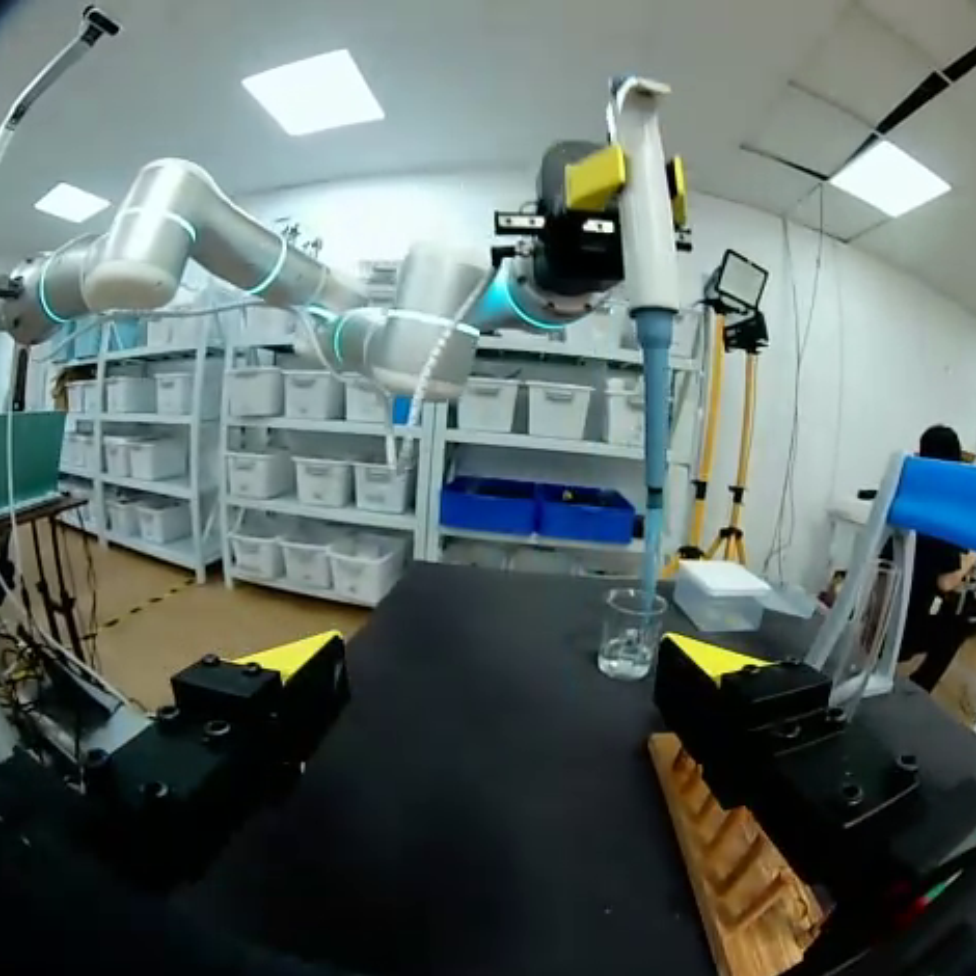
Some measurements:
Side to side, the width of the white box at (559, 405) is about 24.0 cm.
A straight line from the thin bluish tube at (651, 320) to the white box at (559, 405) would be 169.1 cm long.
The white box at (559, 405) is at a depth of 183.7 cm.
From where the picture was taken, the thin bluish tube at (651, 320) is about 17.6 cm away.
